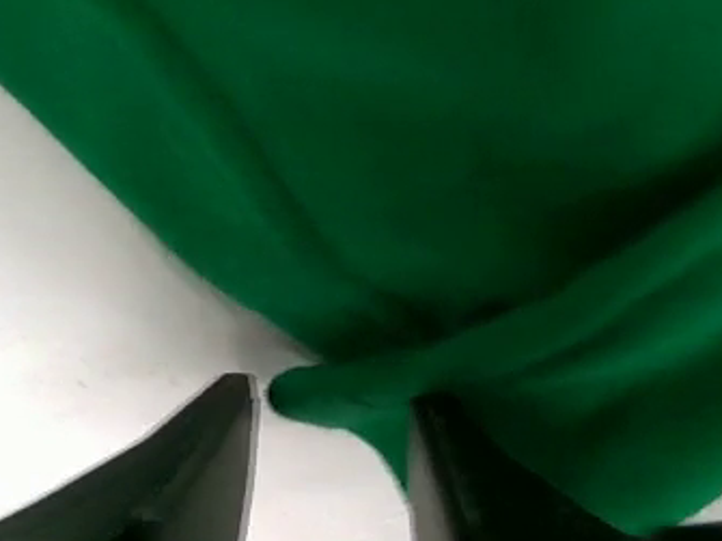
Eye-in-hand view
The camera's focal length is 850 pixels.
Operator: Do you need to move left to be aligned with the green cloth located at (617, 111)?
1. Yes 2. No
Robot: 2
